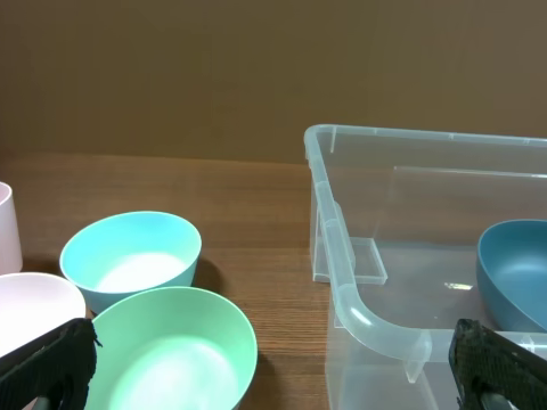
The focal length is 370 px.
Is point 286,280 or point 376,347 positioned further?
point 286,280

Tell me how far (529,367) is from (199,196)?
468 mm

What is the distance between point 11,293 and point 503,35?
25.93 inches

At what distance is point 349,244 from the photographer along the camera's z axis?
197mm

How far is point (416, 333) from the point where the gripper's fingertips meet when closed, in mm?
78

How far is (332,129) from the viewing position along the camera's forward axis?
36.7cm

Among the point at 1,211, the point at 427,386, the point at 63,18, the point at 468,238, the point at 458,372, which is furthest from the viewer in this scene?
the point at 63,18

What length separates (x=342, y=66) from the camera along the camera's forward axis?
1.786ft

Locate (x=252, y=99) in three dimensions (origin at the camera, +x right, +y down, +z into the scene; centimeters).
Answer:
(-3.2, -16.2, 57.0)

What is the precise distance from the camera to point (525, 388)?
0.07m

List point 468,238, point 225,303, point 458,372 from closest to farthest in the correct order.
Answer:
point 458,372 → point 225,303 → point 468,238

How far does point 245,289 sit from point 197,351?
0.271 feet

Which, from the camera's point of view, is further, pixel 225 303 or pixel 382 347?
pixel 225 303

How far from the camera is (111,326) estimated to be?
26.2 centimetres

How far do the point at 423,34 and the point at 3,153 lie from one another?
677mm

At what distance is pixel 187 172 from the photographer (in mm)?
572

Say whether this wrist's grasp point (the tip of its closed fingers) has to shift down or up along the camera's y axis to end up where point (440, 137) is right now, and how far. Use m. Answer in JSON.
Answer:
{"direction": "up", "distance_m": 0.103}

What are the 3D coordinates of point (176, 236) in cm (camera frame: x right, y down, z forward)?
(-10.0, 3.2, 38.2)

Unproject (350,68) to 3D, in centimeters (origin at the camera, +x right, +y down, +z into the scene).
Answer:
(11.4, -20.1, 54.5)

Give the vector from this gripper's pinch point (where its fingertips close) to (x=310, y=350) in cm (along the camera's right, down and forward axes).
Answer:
(3.0, 8.3, 20.1)

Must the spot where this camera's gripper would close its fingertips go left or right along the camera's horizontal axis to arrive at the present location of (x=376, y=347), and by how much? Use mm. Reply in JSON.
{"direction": "right", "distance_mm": 41}

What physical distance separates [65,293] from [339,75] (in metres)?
0.45

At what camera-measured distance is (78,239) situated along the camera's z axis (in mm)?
342

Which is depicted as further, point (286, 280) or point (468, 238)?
point (468, 238)

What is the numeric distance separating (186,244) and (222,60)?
305 mm

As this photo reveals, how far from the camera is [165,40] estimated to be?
52.9 centimetres

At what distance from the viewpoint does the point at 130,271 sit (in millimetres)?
370
